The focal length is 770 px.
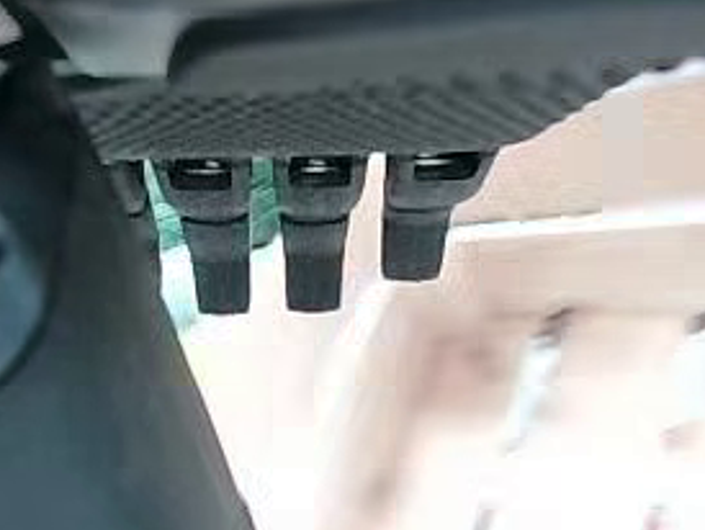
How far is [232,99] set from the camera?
0.072 metres

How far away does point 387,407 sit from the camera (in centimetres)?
36.0

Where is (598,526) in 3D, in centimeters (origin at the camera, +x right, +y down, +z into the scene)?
(8.8, 9.5, 28.7)

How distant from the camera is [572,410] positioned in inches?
13.07

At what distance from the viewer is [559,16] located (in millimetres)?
58

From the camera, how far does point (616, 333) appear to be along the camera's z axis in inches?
14.01

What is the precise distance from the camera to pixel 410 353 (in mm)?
378

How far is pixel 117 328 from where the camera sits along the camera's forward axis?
0.194 ft

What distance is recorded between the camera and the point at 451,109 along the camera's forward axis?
0.079m

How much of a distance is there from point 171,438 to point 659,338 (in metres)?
0.314

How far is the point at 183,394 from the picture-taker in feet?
0.221

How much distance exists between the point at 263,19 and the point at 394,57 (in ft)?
0.036

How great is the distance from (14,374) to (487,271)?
350 millimetres

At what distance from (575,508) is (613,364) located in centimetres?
7.2

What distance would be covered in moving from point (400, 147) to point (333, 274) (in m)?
0.078

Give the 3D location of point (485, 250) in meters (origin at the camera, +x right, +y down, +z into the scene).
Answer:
(0.061, -0.006, 0.387)

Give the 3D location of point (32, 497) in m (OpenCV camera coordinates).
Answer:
(-0.024, 0.018, 0.054)
